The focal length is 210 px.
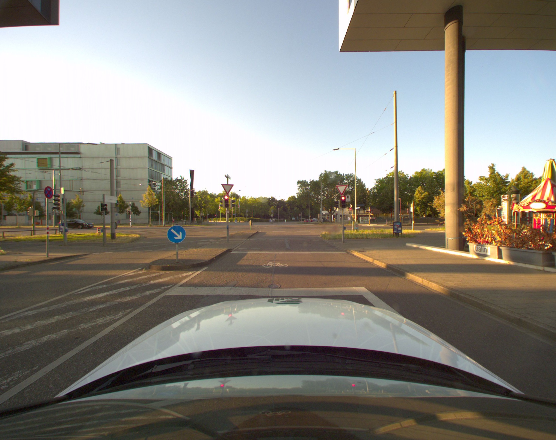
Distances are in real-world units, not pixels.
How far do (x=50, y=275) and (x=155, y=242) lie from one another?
986cm

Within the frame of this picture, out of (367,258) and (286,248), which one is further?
(286,248)

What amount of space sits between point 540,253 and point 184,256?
421 inches

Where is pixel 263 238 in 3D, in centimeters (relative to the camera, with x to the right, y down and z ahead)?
(-148, 156, 1665)

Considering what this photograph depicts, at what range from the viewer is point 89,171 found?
68657 mm

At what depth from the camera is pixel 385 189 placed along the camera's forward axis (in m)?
61.1

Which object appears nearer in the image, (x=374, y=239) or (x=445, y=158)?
(x=445, y=158)

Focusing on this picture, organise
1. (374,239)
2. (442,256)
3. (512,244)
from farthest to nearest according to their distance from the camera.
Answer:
(374,239) → (442,256) → (512,244)

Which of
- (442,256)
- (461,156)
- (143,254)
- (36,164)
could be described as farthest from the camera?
(36,164)

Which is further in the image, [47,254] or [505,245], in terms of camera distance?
[47,254]

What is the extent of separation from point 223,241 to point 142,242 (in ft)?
21.3

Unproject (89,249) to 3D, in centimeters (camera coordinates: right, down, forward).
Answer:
(-1164, 186, 1258)

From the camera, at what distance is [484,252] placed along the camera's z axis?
7153 mm

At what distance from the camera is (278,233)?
21.7 metres

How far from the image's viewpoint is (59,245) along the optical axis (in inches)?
552

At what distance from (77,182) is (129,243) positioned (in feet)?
255

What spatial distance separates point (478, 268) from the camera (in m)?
5.82

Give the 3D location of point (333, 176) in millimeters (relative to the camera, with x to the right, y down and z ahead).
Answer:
(16288, -13288, 65721)

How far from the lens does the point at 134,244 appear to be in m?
14.8

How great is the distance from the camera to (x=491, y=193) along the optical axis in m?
22.0

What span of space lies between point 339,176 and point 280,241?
57.9 metres

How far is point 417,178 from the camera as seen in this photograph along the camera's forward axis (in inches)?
2597

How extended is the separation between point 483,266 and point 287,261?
5.97 meters
